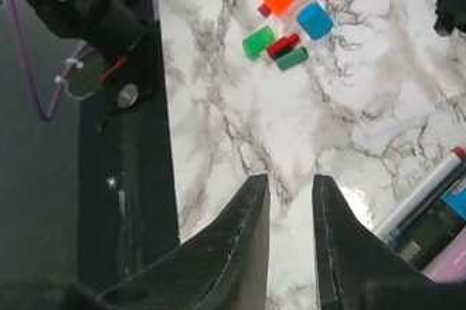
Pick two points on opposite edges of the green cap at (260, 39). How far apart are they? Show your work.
Actual size: about 3.5 cm
Endpoints: (246, 54), (271, 29)
Size in the image = sqrt((271 - 246)^2 + (54 - 29)^2) = 35 px
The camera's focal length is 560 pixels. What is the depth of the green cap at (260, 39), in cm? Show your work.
Depth = focal length * actual size / size in the image = 560 * 3.5 / 35 = 56.0 cm
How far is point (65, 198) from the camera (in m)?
0.60
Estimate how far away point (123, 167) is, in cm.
58.0
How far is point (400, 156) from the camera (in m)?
0.44
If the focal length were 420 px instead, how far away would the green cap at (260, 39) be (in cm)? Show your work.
Depth = focal length * actual size / size in the image = 420 * 3.5 / 35 = 42.0 cm
